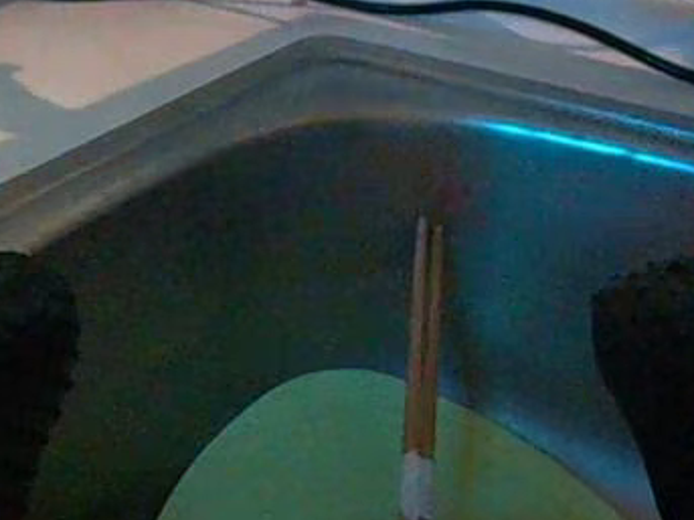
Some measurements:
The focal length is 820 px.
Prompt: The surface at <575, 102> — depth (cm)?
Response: 37.0

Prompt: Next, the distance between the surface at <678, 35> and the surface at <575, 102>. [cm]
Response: 6.9

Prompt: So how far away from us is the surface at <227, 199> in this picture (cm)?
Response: 33.7

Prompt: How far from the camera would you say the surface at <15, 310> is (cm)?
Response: 8.2

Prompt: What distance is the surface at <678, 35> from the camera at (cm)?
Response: 39.2

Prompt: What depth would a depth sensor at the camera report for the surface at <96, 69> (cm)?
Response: 38.7

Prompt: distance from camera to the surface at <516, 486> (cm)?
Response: 37.5

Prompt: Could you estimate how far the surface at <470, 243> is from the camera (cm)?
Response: 37.6

